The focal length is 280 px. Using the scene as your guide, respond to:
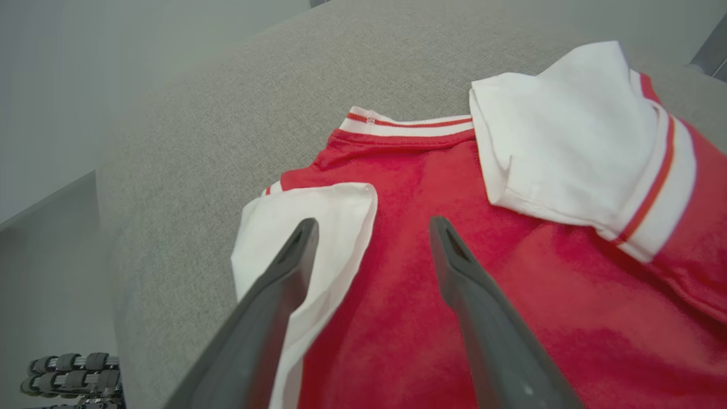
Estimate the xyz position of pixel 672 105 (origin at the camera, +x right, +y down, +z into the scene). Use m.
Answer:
(0.213, -0.067, 0.182)

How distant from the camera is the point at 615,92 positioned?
0.15m

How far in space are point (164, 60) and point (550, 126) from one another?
84.3 centimetres

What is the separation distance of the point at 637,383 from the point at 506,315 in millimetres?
84

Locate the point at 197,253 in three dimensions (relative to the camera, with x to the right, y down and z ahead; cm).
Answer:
(-10.9, 3.3, 18.3)

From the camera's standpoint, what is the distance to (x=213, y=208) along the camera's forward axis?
19.9cm

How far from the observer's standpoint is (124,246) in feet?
0.70

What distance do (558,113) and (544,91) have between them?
2.5cm

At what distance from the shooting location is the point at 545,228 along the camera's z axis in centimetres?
13.2

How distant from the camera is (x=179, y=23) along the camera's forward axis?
2.099 ft

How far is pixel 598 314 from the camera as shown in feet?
0.33

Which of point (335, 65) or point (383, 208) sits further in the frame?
point (335, 65)

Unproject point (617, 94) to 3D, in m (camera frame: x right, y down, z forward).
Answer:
(0.137, -0.059, 0.146)

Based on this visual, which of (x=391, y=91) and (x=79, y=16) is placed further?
(x=79, y=16)

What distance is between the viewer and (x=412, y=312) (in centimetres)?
12.3

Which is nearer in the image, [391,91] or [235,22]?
[391,91]

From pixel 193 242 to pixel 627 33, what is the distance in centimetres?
41.5

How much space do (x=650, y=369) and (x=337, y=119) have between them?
0.714 ft

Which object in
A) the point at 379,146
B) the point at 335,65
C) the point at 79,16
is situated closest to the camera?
the point at 379,146

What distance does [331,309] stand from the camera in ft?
0.41

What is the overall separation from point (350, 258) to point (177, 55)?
31.92 inches

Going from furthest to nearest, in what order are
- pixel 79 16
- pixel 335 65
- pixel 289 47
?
pixel 79 16, pixel 289 47, pixel 335 65

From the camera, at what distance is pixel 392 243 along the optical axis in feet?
0.47
